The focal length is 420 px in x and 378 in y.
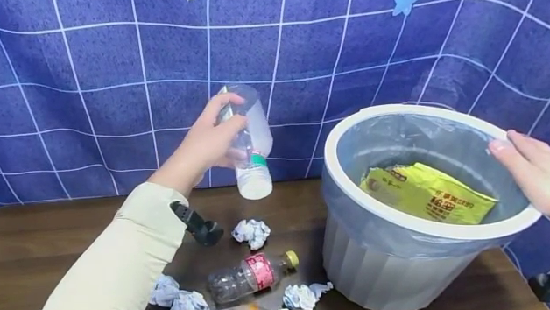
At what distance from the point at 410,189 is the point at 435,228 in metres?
0.190

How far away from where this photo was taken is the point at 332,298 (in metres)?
0.717

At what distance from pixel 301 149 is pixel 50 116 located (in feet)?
1.505

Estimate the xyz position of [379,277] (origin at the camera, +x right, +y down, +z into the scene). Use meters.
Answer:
(0.144, 0.193, 0.615)

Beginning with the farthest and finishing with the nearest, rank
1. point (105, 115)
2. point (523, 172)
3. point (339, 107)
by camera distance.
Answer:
point (339, 107), point (105, 115), point (523, 172)

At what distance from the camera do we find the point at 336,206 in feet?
1.873

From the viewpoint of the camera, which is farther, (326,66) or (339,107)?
(339,107)

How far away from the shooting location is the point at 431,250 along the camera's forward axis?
0.517 m

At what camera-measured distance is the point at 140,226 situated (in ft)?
1.356

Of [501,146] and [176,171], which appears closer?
[176,171]

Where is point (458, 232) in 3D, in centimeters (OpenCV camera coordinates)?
(20.0, 9.6, 49.8)

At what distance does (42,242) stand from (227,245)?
1.282ft

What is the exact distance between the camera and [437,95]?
851 millimetres

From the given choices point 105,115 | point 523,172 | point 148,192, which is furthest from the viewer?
point 105,115

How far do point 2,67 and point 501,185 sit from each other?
0.759 meters

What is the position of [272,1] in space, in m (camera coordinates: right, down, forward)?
(-0.005, -0.233, 0.582)

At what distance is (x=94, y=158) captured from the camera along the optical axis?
77.6 centimetres

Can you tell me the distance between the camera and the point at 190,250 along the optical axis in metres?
0.725

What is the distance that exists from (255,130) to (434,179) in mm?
272

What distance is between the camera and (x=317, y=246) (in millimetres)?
801

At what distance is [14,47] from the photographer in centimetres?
56.5

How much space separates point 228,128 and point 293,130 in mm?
291

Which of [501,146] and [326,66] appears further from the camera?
[326,66]
